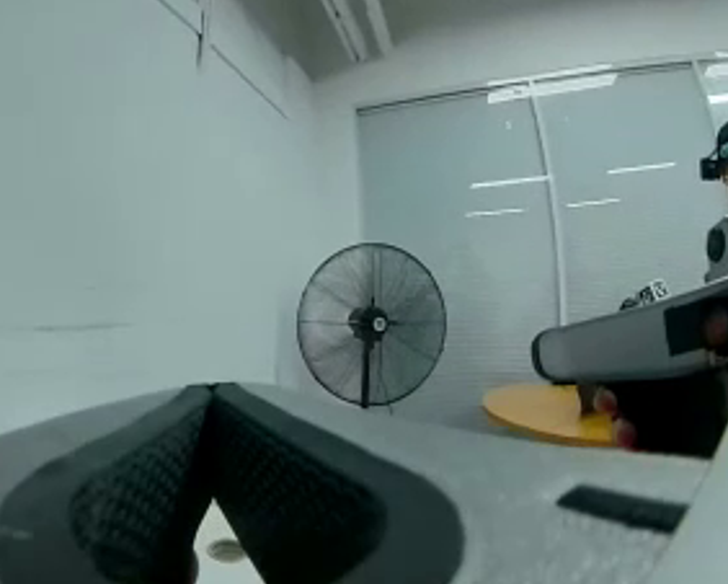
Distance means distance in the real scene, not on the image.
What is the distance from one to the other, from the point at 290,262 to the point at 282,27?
1546 millimetres

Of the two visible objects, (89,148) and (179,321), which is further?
(179,321)

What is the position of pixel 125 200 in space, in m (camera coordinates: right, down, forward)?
(-0.648, -0.238, 0.918)

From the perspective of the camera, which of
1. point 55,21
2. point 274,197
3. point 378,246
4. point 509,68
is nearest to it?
point 55,21

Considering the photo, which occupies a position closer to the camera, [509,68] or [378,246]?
[378,246]

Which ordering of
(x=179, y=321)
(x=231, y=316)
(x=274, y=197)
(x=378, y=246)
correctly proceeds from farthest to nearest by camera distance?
(x=378, y=246) > (x=274, y=197) > (x=231, y=316) > (x=179, y=321)

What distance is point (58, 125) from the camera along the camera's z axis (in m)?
0.66

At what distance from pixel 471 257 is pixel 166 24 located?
2049mm

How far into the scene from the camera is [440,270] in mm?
2480

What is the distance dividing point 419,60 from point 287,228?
155.2cm

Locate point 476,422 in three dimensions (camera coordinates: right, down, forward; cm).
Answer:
(66.4, 75.1, 242.7)

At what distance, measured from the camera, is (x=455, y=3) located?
2.48 m

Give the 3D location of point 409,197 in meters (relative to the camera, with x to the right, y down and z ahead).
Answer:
(0.299, -0.578, 2.523)

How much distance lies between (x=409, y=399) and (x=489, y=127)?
1.70 m

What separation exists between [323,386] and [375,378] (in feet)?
1.14

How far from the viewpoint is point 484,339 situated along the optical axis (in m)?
2.43

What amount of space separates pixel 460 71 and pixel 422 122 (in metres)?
0.45

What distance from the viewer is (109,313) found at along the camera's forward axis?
89.0 cm

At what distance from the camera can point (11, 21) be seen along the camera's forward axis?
0.48 m

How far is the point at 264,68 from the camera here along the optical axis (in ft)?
6.02

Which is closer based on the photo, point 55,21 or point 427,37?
point 55,21

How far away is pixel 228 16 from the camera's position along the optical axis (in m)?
1.46

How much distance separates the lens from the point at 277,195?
196.6 cm
